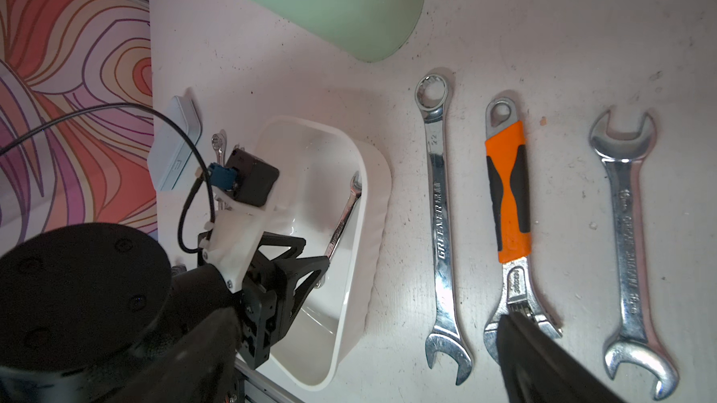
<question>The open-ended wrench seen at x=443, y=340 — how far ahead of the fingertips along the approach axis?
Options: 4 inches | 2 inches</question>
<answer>4 inches</answer>
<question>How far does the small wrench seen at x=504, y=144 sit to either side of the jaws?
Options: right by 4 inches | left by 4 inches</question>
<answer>right by 4 inches</answer>
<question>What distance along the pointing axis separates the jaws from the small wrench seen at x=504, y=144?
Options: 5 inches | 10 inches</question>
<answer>5 inches</answer>
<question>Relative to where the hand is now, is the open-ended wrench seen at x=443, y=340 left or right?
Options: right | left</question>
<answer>right</answer>
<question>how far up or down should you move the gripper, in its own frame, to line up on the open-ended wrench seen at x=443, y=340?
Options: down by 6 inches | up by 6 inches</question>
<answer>down by 6 inches</answer>
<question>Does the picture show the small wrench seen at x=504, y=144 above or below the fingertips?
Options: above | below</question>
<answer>above</answer>
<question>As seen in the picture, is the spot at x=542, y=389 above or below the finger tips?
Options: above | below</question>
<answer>below</answer>
